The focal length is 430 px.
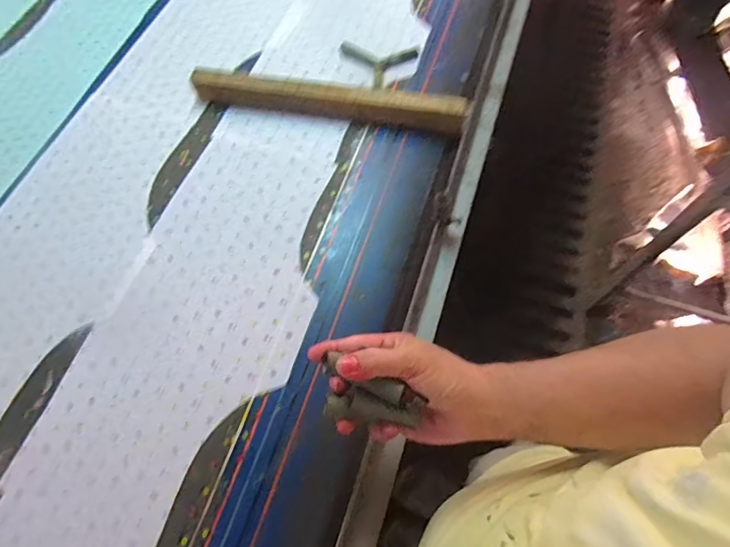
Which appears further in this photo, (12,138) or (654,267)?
(654,267)

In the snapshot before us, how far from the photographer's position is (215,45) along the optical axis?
0.775 meters

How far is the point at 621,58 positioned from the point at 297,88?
1855mm

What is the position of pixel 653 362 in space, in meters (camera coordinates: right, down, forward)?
(0.234, 0.072, 0.351)

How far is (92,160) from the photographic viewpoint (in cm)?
68.1

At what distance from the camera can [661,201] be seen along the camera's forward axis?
1.622 m

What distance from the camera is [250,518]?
0.477 metres

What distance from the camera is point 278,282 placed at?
23.00 inches

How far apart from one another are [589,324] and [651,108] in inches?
40.75

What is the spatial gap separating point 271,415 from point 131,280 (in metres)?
0.270

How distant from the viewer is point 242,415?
51.9cm

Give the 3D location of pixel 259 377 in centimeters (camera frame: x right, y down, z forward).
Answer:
(-13.0, 12.8, 53.4)

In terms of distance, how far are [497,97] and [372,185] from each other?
26.8cm

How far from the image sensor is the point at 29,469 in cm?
51.0

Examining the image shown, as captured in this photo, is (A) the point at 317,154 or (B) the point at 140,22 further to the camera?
(B) the point at 140,22

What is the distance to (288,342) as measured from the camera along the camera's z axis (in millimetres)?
551

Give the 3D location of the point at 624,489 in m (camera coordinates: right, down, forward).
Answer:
(0.151, 0.126, 0.252)

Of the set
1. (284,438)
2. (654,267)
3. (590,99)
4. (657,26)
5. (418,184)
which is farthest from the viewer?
(657,26)

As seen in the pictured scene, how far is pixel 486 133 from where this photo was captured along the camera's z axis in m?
0.676

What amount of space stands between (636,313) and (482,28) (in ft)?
3.471

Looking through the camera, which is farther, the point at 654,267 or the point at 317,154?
the point at 654,267

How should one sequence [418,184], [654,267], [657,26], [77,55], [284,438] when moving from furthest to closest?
[657,26] > [654,267] > [77,55] > [418,184] > [284,438]

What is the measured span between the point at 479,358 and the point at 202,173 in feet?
3.909
